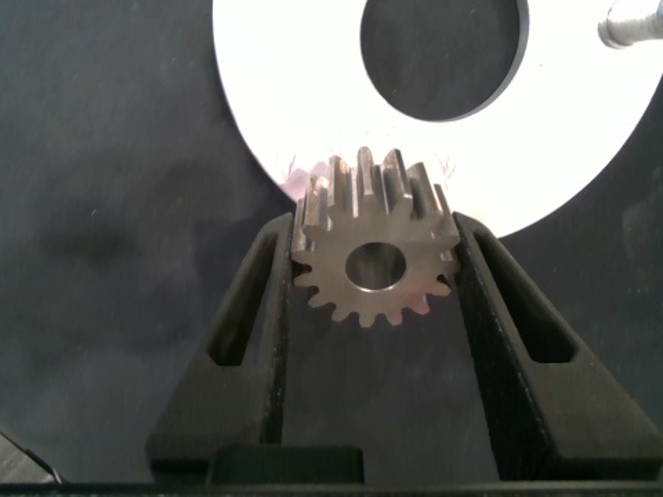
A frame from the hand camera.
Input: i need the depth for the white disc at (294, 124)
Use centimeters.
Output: Somewhere near 14.3cm.
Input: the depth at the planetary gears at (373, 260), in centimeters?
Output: Approximately 11.6cm.
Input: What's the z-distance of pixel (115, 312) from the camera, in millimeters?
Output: Estimated at 177mm.
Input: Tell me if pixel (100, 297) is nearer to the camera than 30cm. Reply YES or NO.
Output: YES.
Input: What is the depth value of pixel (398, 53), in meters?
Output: Maybe 0.140m.
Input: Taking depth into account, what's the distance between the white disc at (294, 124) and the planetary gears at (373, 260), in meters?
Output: Just about 0.055m.
